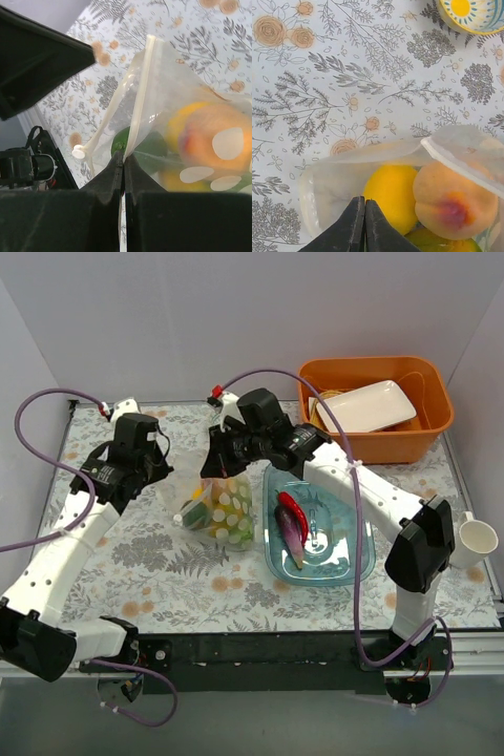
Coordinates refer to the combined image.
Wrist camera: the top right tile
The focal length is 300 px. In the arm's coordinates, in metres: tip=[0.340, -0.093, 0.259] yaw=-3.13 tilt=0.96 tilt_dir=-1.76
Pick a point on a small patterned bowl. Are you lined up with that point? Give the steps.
Small patterned bowl: at (478, 4)
Where the gripper would land if lowered vertically: (315, 194)
Error right in the image ≈ 0.229 m
Error up in the image ≈ 0.276 m
Image right, in the arm's axes = (cos(yaw), sin(yaw)) = (cos(-3.13), sin(-3.13)) = (-1.000, -0.012)
Image up, in the arm's axes = (-sin(yaw), cos(yaw)) = (0.012, -1.000)
Move = error right × image right + error up × image up = 0.229 × (-1.000, -0.012) + 0.276 × (0.012, -1.000) = (-0.226, -0.279) m
Target = tip + move = (0.340, -0.093) + (-0.226, -0.279) = (0.114, -0.372) m
Distance to move = √((-0.226)² + (-0.279)²) = 0.359 m
Lined up (within 0.02 m)? 0.359 ≥ 0.02, so no
